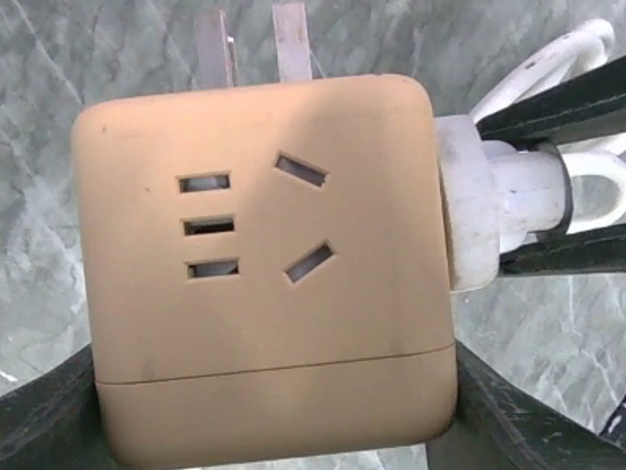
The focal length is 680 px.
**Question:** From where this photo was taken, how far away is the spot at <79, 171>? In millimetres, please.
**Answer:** 103 mm

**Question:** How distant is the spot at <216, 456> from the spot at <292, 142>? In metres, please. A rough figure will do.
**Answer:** 0.05 m

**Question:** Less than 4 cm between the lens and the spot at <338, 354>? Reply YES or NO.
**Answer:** NO

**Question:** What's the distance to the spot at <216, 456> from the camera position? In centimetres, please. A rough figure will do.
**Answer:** 10 cm

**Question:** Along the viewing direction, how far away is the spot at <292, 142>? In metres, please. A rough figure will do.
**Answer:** 0.10 m

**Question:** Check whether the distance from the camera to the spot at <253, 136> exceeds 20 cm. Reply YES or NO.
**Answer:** NO

